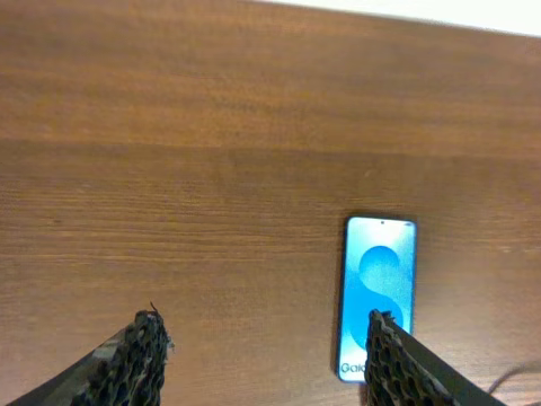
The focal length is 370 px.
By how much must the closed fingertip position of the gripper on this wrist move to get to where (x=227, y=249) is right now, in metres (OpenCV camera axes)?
(-0.040, 0.009, 0.243)

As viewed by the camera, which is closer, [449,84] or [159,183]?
[159,183]

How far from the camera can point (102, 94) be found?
325mm

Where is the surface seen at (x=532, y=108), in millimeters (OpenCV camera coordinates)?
(308, -111, 423)

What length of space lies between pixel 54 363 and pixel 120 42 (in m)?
0.284

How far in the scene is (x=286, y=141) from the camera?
0.358 metres

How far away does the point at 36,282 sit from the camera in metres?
0.304

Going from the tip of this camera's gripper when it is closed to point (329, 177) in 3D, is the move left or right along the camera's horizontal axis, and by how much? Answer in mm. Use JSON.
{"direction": "right", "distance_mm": 59}

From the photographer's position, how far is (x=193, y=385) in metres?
0.324

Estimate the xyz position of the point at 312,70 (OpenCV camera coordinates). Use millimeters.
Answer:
(43, -133, 368)

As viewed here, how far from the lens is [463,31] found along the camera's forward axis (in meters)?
0.410

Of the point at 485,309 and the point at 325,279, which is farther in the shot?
the point at 485,309

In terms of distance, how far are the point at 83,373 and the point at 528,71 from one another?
20.77 inches

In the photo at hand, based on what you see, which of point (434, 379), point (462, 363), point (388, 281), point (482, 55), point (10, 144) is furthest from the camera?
point (482, 55)

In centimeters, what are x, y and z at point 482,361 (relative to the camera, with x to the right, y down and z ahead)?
(22.8, 17.0, 38.6)

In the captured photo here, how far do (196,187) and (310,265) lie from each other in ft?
0.429

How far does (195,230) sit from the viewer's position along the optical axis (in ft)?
1.095

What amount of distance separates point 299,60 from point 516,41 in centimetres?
27.2

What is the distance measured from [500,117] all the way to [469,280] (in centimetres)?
18.8

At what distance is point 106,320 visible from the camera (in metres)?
0.313

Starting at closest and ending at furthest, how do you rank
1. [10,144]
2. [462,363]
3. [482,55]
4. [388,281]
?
[10,144] → [388,281] → [462,363] → [482,55]

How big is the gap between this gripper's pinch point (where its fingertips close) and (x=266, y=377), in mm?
274

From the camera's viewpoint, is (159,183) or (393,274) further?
(393,274)

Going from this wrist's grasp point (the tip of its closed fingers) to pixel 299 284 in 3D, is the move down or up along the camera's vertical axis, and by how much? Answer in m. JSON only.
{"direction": "down", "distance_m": 0.044}

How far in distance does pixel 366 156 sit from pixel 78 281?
11.53 inches

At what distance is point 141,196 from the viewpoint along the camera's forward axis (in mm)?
326

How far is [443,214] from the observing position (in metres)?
0.388
